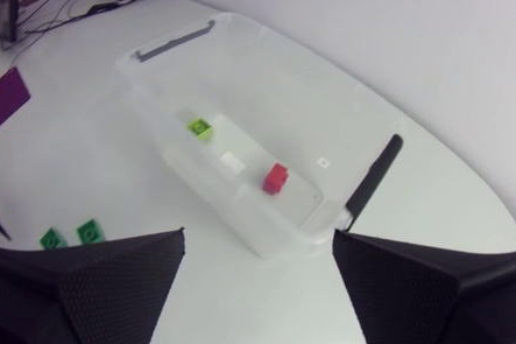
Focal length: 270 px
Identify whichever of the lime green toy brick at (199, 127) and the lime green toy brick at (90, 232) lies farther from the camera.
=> lime green toy brick at (199, 127)
